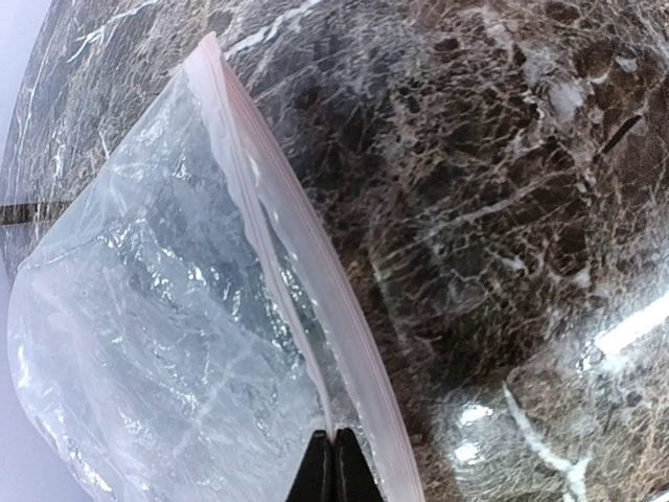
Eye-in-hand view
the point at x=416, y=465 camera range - 120 mm.
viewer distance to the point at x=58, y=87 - 248 mm.
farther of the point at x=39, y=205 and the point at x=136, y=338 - The point at x=39, y=205.
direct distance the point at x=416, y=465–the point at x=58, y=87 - 395 mm.
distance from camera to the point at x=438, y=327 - 110 mm.
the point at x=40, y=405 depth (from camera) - 247 mm.
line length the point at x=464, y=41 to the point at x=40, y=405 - 412 mm.
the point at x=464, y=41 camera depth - 91 mm.
